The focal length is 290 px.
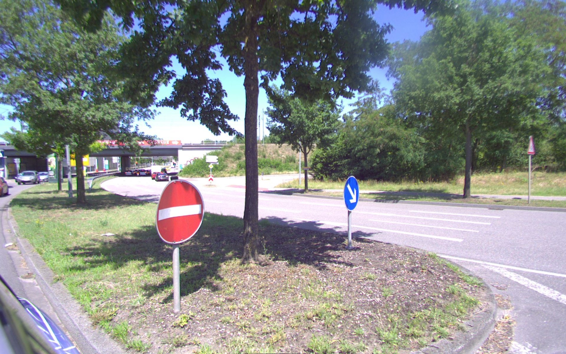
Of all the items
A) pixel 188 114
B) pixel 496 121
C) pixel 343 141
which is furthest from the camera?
pixel 343 141

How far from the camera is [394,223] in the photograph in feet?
28.1

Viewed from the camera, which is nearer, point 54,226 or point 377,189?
point 54,226

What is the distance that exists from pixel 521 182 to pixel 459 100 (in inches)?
419

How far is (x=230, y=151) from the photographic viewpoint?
64.3m

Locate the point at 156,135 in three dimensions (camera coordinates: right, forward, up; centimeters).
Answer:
(-533, 1288, 170)

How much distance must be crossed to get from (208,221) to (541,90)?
14.4 meters

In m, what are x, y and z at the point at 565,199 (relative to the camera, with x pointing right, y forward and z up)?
(12.21, 12.51, -0.98)

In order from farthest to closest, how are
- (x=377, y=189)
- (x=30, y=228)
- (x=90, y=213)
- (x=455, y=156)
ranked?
(x=455, y=156), (x=377, y=189), (x=90, y=213), (x=30, y=228)

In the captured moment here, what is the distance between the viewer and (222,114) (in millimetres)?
6550

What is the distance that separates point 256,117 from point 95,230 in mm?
5684

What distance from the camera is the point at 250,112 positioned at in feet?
14.0

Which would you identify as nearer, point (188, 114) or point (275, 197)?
point (188, 114)

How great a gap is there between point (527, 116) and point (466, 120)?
2683 millimetres

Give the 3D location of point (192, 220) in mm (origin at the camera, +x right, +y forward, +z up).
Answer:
(-2566, 8742, -1284)

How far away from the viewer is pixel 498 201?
12828 millimetres

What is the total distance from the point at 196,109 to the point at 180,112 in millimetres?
428

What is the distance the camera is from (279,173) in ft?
187

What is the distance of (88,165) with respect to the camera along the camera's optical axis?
46.8 metres

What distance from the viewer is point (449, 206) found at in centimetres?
1300

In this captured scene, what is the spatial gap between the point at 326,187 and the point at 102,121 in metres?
18.4

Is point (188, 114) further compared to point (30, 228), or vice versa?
point (30, 228)

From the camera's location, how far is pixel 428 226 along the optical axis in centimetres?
791
